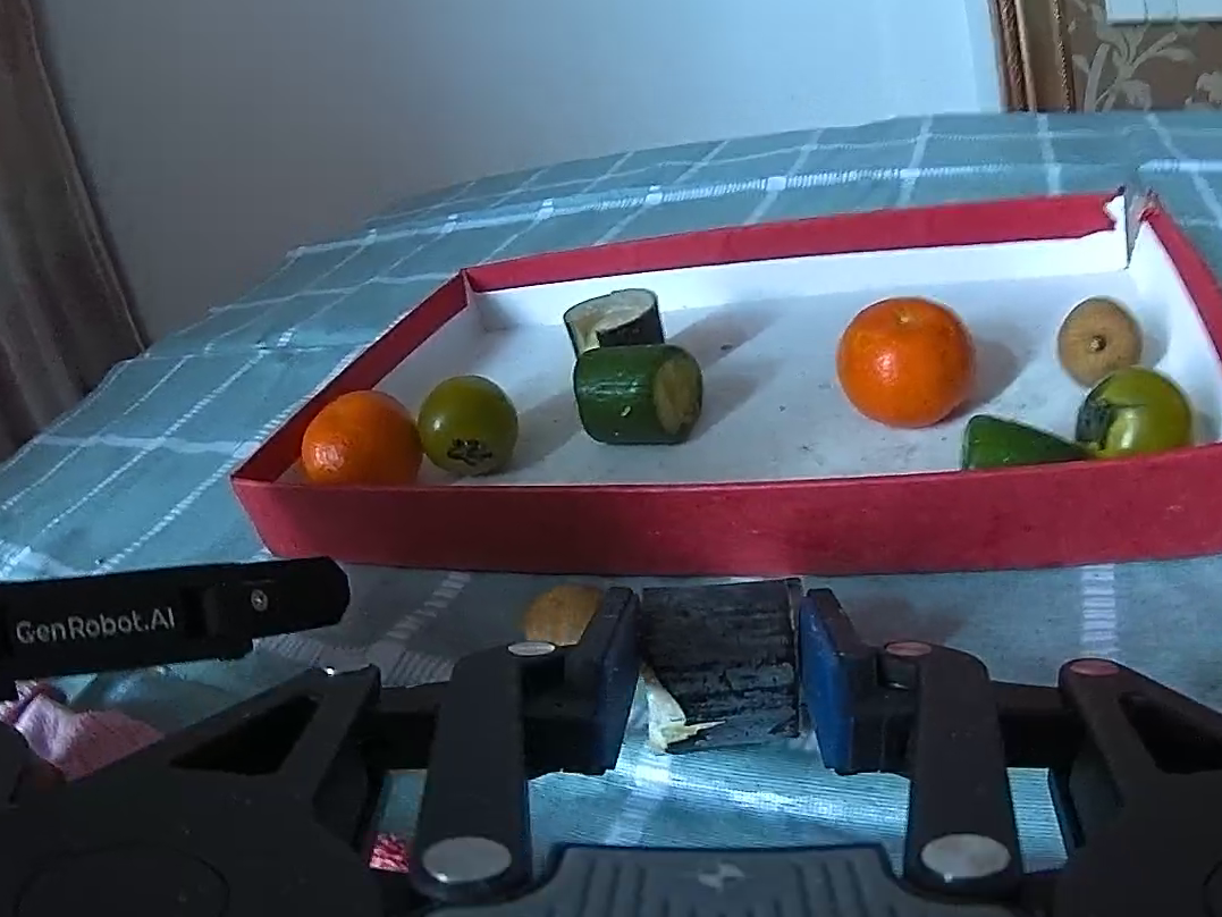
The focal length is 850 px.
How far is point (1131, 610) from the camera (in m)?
0.178
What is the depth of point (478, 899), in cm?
5.3
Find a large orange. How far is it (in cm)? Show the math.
Location: (906, 350)
Opposite edges: (836, 362), (974, 362)
Size in pixels = 974 - 836 = 138 px
Actual size ≈ 4.3 cm
Distance = focal length × actual size / size in pixels = 850 × 4.3 / 138 = 26.5 cm
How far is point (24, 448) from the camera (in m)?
0.448
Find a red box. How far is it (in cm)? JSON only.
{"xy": [1208, 498], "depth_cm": 17.4}
